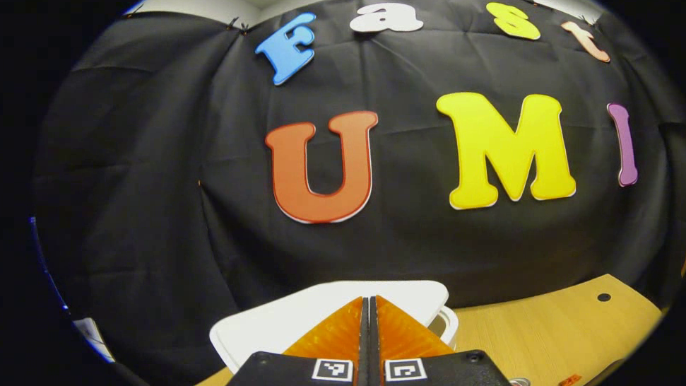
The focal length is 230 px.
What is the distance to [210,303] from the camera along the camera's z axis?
1.774 feet

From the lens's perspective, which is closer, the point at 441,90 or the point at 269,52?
the point at 441,90

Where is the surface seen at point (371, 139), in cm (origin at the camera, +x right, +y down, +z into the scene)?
(6.7, -14.6, 52.5)

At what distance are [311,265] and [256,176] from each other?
310 millimetres

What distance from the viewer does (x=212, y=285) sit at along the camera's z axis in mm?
569

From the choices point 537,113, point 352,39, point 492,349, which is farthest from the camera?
point 352,39

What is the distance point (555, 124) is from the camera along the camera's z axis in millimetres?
354

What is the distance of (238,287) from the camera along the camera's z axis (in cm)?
61.4

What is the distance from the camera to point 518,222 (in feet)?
1.312

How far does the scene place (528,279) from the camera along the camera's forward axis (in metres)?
0.405

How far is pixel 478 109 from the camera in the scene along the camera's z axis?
17.07 inches

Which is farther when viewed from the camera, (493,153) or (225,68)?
(225,68)

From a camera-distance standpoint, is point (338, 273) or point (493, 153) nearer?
point (493, 153)

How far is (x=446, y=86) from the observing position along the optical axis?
18.31 inches

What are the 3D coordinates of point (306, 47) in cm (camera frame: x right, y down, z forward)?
(-14.5, -56.6, 61.7)

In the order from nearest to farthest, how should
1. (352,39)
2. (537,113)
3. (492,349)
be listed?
(492,349), (537,113), (352,39)

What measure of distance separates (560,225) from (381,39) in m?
0.777

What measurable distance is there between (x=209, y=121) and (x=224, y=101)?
9.5 cm

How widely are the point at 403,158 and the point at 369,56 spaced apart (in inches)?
14.59

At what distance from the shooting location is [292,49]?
625 millimetres

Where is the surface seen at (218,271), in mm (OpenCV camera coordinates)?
(-405, 270, 600)

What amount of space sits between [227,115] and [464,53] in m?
0.755

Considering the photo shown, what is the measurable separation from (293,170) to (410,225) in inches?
12.81
